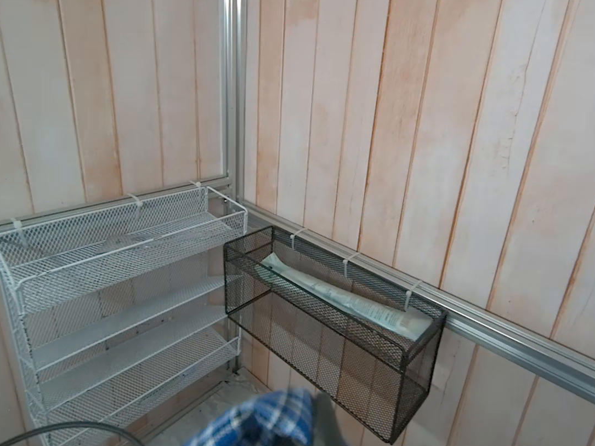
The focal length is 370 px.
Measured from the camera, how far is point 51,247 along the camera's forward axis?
549 millimetres

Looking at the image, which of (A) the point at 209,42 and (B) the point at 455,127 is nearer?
(B) the point at 455,127

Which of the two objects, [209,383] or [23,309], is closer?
[23,309]

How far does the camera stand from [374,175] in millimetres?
557

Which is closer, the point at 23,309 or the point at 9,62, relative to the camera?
the point at 23,309

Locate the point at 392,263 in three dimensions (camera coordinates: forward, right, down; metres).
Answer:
(0.574, 0.148, 0.058)

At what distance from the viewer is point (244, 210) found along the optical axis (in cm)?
63.0

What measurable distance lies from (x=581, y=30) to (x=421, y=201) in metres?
0.250

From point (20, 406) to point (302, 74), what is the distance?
0.679 m

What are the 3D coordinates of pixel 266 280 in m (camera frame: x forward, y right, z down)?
(0.572, -0.048, 0.082)

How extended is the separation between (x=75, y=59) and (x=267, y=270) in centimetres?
39.6

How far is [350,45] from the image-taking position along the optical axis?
1.731 ft

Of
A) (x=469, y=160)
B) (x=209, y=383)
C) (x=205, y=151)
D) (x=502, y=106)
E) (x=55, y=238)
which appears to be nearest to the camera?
(x=502, y=106)

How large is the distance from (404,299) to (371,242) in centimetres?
11.2

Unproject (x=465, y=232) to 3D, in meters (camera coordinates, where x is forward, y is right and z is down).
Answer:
(0.489, 0.225, 0.011)

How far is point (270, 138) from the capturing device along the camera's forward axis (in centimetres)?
67.8

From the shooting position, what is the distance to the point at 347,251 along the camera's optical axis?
60.6cm

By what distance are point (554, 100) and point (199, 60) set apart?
0.540 metres

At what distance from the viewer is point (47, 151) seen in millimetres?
536

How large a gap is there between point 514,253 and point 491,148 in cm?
12.8

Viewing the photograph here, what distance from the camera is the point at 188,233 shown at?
0.569 m

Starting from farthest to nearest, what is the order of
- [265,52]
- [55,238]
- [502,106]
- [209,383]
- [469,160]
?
[209,383], [265,52], [55,238], [469,160], [502,106]

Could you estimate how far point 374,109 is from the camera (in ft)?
1.738
